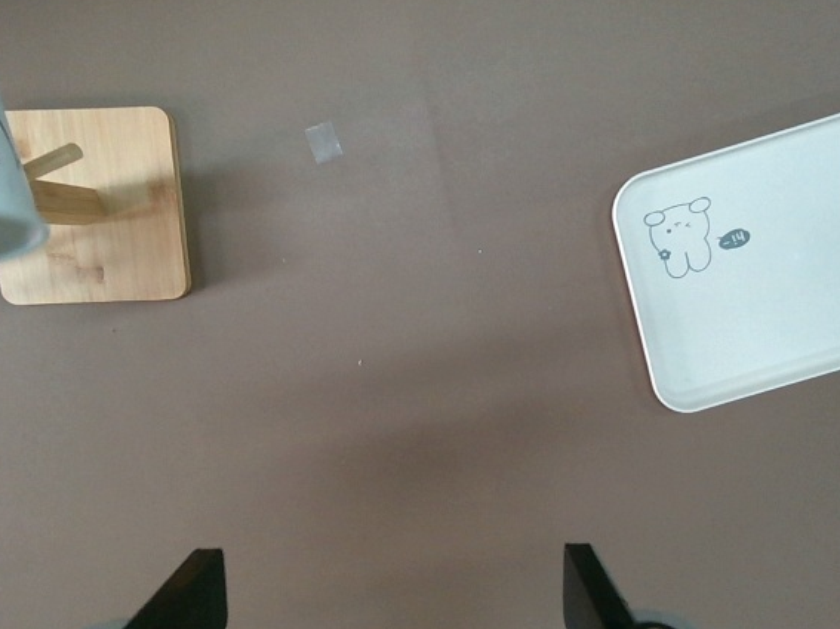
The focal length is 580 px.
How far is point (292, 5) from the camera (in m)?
0.464
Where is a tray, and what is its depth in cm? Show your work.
Position in the image: (763, 243)
Endpoints: (749, 142), (817, 375)
Span in pixels = √((817 − 749)² + (375 − 142)²) = 243 px
Physical span ≈ 21.9 cm
Distance = focal length × physical span / span in pixels = 580 × 21.9 / 243 = 52.3 cm
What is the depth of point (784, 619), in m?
0.562
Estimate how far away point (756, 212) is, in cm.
49.6
